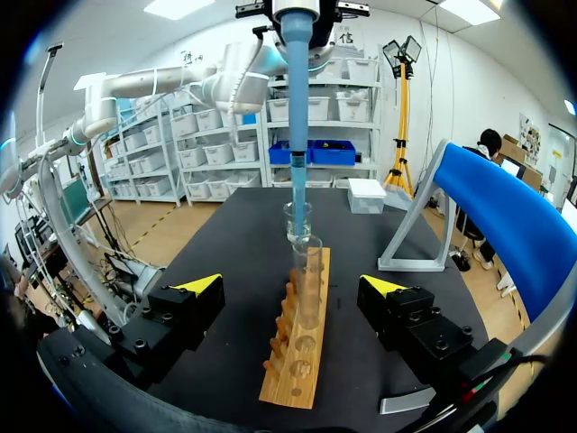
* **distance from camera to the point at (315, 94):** 71.9 in
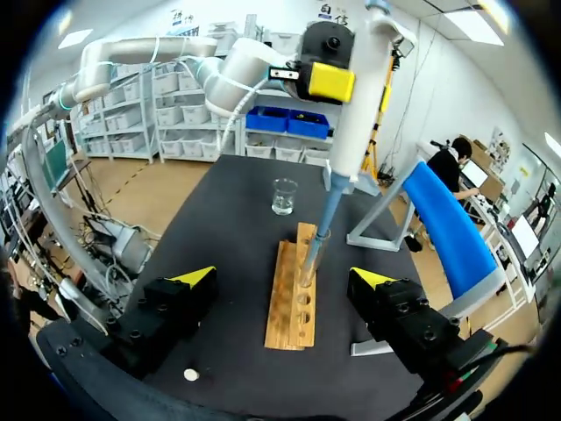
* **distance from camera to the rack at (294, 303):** 9.7 in
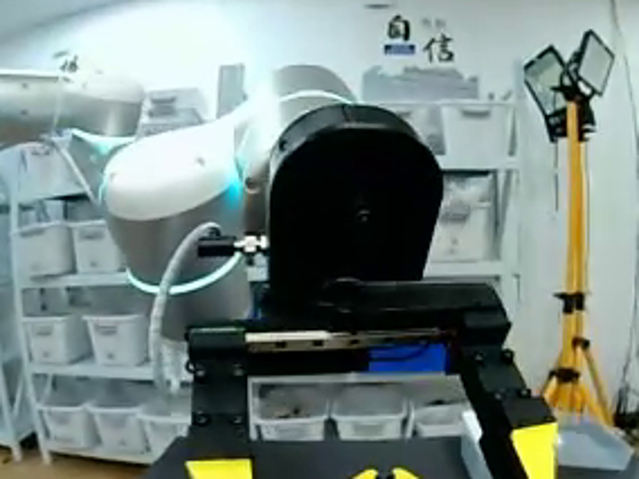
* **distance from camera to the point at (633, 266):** 83.8 in
